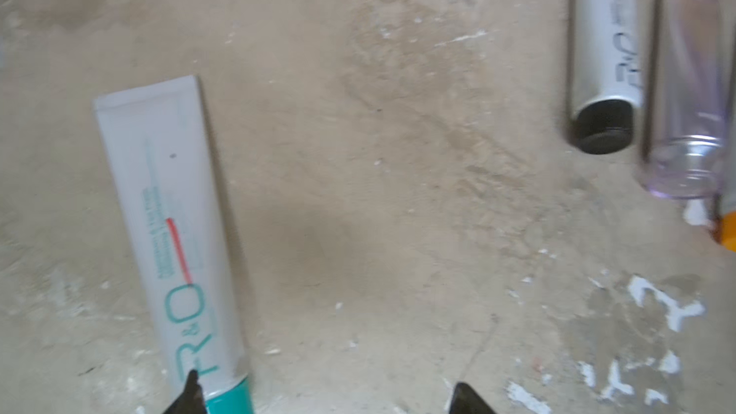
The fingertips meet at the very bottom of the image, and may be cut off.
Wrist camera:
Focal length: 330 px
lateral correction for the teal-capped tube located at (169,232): Left.
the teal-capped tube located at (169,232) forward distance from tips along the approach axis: 6.5cm.
